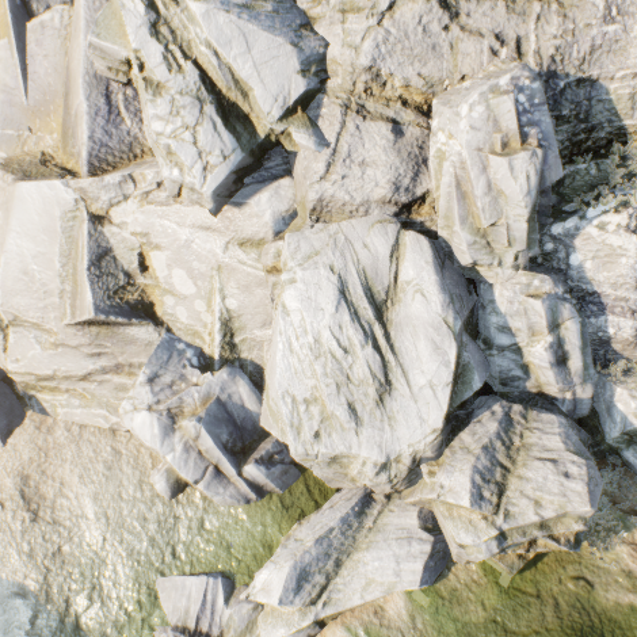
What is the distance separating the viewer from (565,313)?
31.3ft

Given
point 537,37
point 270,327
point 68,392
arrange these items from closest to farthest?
point 537,37
point 270,327
point 68,392

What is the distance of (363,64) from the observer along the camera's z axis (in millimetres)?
9655

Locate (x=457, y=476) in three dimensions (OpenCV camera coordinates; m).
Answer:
(2.93, 3.29, 9.00)

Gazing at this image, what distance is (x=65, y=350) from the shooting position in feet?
44.2

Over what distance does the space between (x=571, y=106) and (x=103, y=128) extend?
1172 centimetres

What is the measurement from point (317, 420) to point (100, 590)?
7.54 meters

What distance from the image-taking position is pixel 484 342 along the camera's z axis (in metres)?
10.5

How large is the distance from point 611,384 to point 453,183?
6.14 metres

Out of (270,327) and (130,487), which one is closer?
(270,327)

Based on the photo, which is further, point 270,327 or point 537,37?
point 270,327

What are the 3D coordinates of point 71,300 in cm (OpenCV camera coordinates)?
(-706, -56, 1299)

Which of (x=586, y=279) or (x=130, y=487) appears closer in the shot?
(x=586, y=279)

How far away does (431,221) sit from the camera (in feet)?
33.7

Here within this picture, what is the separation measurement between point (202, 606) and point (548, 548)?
27.6ft

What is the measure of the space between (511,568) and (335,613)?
419 cm

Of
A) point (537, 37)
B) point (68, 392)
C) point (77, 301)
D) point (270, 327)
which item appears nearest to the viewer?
point (537, 37)

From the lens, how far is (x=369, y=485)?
36.7ft

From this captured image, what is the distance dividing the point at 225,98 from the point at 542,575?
13181mm

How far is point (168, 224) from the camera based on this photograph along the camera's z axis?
11.9 meters

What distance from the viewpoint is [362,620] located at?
1009 centimetres

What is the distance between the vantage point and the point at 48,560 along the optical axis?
1262 cm

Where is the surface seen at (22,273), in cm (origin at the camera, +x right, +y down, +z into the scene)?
(-853, -135, 1316)
